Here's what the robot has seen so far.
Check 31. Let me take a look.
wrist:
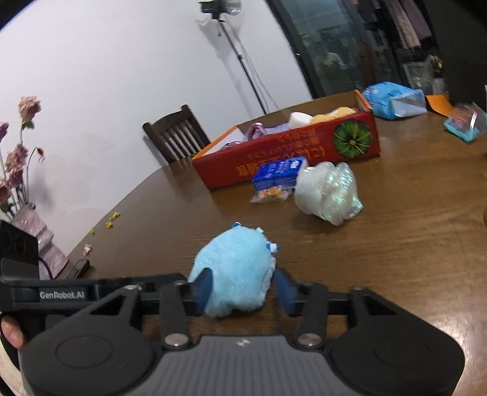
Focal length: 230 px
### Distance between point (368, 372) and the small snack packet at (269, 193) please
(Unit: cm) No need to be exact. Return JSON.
{"answer_cm": 27}

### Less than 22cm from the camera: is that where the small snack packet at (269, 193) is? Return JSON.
{"answer": false}

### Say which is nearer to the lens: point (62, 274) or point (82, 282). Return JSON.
{"answer": "point (82, 282)"}

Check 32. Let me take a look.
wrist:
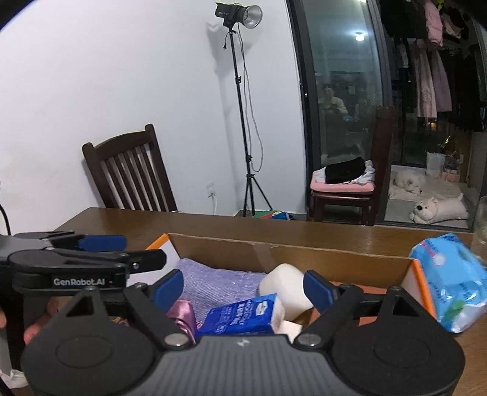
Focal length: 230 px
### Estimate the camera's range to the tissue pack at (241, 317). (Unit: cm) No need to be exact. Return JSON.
{"answer_cm": 19}

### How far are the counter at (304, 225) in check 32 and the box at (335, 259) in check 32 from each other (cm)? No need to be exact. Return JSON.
{"answer_cm": 18}

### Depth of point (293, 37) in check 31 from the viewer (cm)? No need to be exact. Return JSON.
{"answer_cm": 139}

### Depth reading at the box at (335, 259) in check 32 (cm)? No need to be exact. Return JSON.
{"answer_cm": 23}

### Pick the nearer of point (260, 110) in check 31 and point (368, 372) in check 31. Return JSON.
{"answer": "point (368, 372) in check 31"}

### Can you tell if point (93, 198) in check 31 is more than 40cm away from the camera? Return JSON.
{"answer": true}

